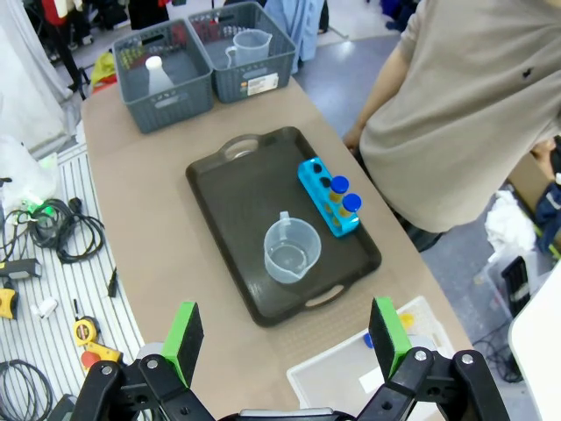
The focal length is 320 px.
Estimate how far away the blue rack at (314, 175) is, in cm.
65.9
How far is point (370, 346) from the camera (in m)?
0.568
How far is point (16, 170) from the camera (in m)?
0.632
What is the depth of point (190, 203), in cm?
67.4
